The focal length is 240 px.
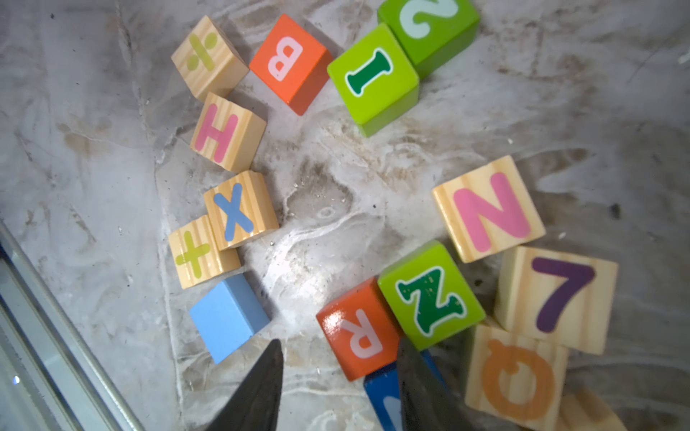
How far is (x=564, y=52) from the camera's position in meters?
0.10

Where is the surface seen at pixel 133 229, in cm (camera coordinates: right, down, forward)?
(-13.6, 1.0, 15.9)

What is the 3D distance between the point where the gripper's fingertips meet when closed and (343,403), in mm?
44

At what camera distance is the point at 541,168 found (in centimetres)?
9.8

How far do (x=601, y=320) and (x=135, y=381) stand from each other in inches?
9.60

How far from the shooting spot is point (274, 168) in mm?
130

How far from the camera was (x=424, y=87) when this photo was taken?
11.0cm

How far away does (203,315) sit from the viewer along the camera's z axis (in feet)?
0.41

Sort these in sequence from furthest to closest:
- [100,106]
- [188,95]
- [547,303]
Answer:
[100,106] → [188,95] → [547,303]

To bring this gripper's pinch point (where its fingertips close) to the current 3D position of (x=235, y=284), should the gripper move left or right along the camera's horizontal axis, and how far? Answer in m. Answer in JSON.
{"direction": "left", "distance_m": 0.055}

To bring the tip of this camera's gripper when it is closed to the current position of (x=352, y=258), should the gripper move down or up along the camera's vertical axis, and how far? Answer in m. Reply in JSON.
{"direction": "up", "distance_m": 0.031}

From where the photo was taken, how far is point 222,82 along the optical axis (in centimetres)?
13.1

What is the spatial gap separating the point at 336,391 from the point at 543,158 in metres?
0.14

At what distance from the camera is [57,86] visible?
0.594 ft

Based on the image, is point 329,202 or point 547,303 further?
point 329,202

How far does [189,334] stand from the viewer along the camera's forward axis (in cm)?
14.5

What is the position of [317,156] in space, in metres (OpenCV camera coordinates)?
(-0.011, -0.027, 0.123)

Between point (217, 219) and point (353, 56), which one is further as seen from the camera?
point (217, 219)

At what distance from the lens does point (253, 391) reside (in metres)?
0.07

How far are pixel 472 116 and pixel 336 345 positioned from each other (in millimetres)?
110

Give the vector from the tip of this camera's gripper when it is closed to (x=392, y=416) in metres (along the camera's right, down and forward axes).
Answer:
(0.021, 0.026, 0.003)

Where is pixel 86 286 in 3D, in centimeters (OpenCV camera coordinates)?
(-17.9, 4.8, 17.1)

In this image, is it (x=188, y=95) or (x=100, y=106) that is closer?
(x=188, y=95)

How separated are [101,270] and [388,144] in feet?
0.68

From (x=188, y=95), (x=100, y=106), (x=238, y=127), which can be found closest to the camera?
(x=238, y=127)

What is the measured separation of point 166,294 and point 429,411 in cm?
15.8
